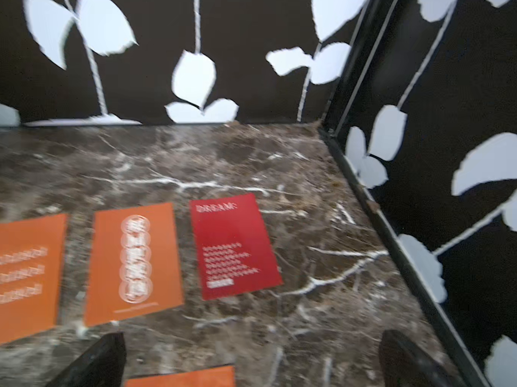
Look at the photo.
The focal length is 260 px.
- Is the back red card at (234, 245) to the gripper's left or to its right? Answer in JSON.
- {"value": "left"}
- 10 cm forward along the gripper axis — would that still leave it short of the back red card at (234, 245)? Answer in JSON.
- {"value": true}
